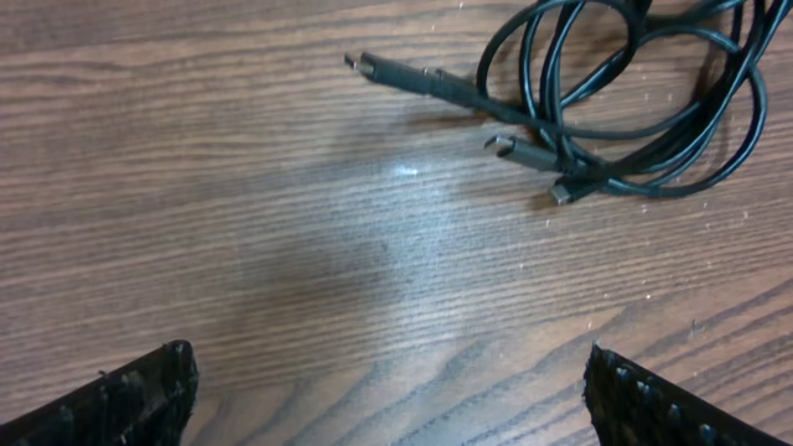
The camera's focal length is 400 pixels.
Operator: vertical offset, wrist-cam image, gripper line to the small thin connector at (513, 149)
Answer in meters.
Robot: up: 0.032
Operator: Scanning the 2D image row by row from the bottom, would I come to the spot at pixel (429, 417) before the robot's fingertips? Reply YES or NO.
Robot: YES
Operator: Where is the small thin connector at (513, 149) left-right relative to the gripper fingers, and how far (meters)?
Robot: right: 0.043
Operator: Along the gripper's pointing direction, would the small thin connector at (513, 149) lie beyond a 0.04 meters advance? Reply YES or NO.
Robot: YES
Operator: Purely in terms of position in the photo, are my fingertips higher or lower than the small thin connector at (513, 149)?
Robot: lower
